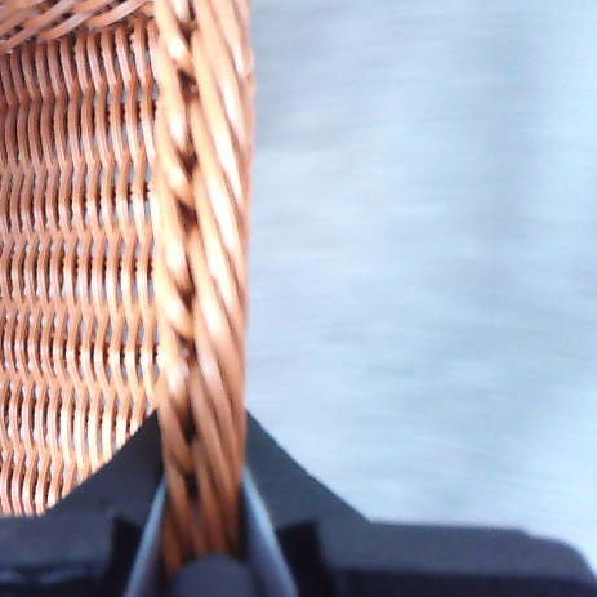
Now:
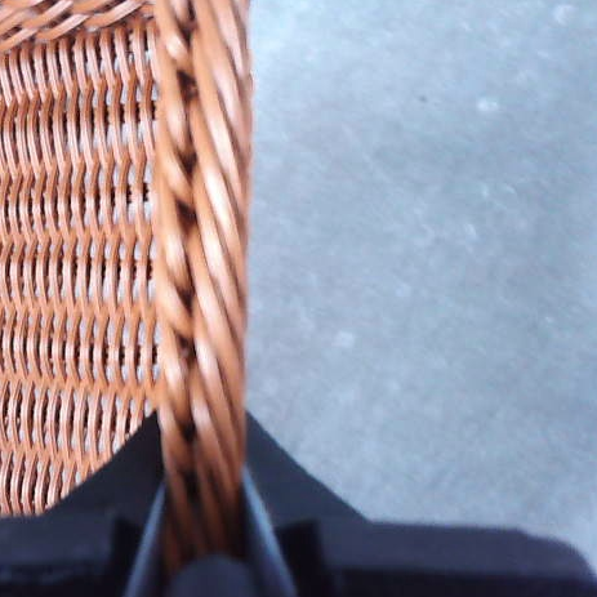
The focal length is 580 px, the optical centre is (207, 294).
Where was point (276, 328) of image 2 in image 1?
[490, 286]
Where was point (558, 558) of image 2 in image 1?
on the gripper
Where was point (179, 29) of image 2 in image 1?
moved
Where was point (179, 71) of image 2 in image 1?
moved
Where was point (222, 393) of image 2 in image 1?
moved
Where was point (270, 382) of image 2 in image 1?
[475, 368]
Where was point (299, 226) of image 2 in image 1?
[539, 121]
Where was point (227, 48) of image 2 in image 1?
moved
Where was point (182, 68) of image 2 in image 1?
moved
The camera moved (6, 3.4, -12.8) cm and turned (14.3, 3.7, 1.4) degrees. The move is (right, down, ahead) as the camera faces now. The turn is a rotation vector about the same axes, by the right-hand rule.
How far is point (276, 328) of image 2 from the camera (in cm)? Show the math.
In image 1: (490, 286)
Lens distortion: small
Without the rotation = (490, 286) rotated by (-14.3, -3.7, -1.4) degrees = (453, 425)
Disparity in x = 453 - 276 = 177 px
Pixels from centre = 453 - 207 = 246 px
Depth = (focal length · move right - pixels from centre · move ahead) / disparity = (580 · 6 - 246 · (-12.8)) / 177 = (3480 - (-3148.8)) / 177 = 6628.8 / 177 = 37.5 cm
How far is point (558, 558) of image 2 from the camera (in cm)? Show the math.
In image 1: it moves with the camera, so can't triangulate
Estimated depth ≈ 5.6 cm
